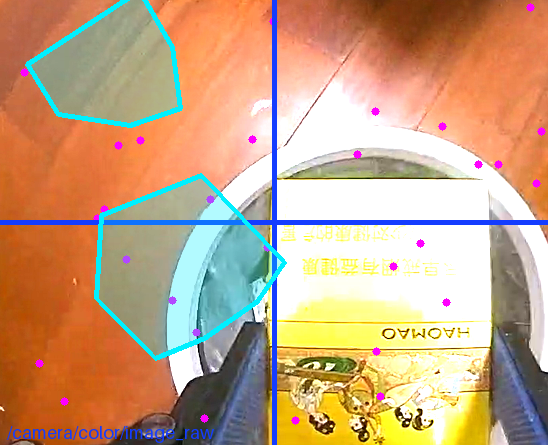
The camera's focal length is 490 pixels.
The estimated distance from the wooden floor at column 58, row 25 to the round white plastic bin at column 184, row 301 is 49.5 centimetres.
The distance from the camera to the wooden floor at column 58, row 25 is 57.0 centimetres.
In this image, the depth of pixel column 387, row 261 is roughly 10.8 centimetres.
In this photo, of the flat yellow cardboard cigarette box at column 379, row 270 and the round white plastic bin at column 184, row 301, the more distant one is the round white plastic bin.
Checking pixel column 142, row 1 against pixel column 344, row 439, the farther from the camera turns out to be pixel column 142, row 1.
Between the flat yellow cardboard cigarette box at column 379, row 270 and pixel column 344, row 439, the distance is 4.1 centimetres.
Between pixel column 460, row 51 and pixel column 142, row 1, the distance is 42.3 centimetres.
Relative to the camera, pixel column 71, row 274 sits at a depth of 54.1 centimetres.
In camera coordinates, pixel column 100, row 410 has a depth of 52.6 centimetres.
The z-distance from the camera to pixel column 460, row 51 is 56.5 centimetres.
